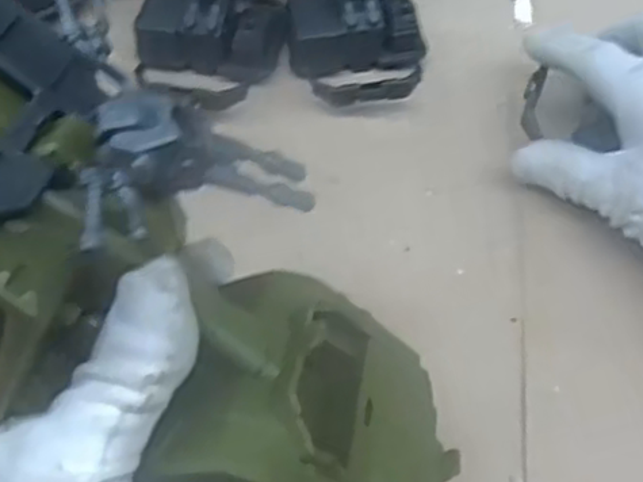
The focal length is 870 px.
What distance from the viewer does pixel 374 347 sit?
26.8 cm

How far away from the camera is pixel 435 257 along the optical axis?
0.396m

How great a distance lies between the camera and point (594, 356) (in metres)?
0.371

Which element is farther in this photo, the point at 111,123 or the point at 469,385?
the point at 469,385

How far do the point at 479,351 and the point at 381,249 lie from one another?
0.064 m

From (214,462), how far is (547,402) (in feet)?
0.621

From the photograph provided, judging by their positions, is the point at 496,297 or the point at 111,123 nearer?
the point at 111,123

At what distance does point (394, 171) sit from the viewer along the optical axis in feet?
1.363

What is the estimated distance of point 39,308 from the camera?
191mm

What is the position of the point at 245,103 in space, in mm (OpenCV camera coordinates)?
(-37, -67, 423)

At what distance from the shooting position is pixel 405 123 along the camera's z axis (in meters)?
0.427

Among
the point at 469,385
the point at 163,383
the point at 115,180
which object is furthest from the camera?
the point at 469,385

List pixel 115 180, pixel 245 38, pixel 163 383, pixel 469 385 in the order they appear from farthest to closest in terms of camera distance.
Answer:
pixel 245 38, pixel 469 385, pixel 163 383, pixel 115 180

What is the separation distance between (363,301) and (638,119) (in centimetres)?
14.0

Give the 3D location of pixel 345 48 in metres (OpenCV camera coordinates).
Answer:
(0.012, -0.097, 0.432)

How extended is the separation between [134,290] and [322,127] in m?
0.230

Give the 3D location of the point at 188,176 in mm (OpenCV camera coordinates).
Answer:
(-31, -15, 203)

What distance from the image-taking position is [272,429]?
22.7 centimetres

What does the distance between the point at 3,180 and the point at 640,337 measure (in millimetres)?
282

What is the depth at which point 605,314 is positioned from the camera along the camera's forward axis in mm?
379

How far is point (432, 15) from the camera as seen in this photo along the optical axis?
45.1cm

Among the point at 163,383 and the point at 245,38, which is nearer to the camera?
the point at 163,383

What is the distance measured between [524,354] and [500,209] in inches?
2.75
